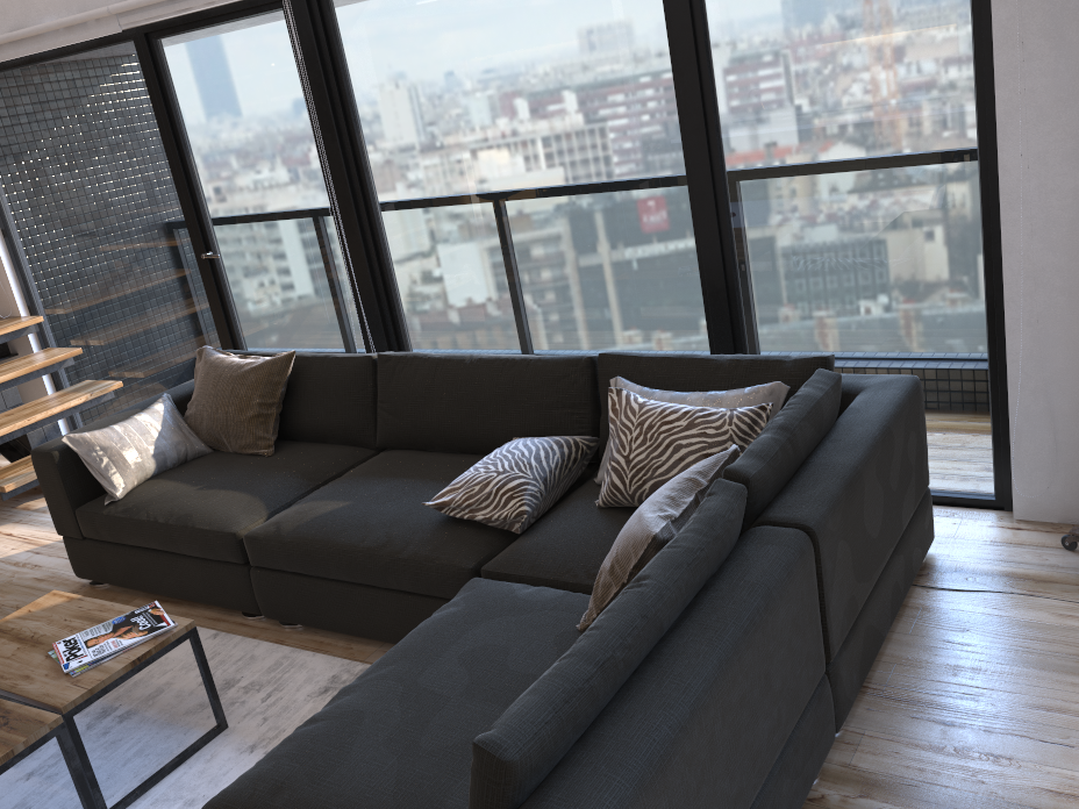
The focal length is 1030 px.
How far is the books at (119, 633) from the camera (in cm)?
276.5
